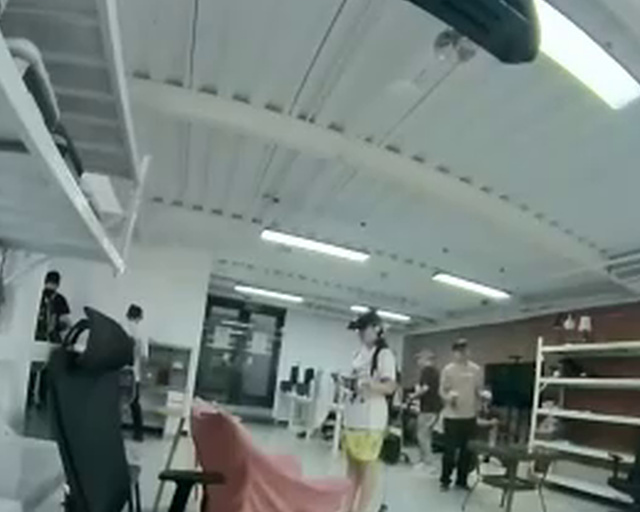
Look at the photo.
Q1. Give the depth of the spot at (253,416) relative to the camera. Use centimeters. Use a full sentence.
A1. The spot at (253,416) appears at a camera distance of 449.1 cm.

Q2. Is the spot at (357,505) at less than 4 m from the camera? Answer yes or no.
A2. Yes.

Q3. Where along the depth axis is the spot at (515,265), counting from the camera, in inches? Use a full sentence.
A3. The spot at (515,265) appears at a camera distance of 174.3 in.

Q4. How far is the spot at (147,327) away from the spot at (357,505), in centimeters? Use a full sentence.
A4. The Euclidean distance from the spot at (147,327) to the spot at (357,505) measures 347.4 cm.

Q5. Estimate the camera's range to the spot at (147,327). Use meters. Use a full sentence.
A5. The range from the camera to the spot at (147,327) is 4.449 m.

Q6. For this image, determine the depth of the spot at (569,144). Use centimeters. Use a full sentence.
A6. From the lens, the spot at (569,144) is about 241.8 cm away.

